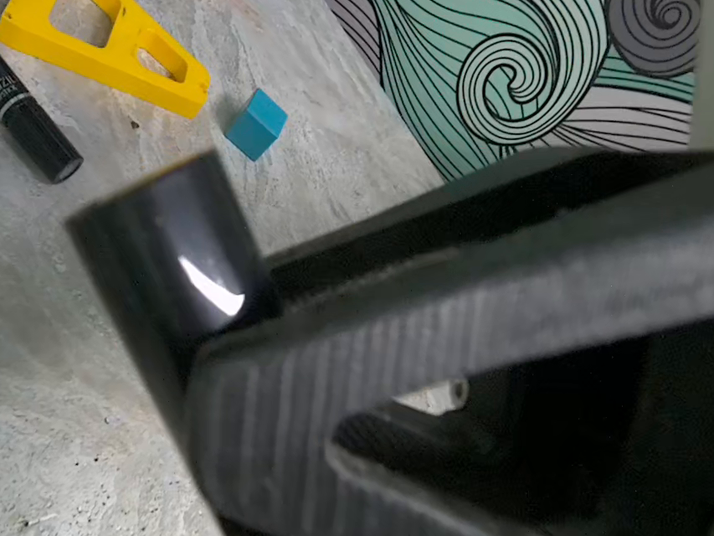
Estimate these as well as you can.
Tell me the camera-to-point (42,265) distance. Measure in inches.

10.0

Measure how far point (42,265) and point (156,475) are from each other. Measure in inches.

4.3

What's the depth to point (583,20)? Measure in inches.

23.4

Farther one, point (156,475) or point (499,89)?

point (499,89)

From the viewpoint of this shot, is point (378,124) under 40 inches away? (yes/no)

yes

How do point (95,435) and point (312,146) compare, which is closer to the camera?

point (95,435)

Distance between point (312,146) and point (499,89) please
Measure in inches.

10.7

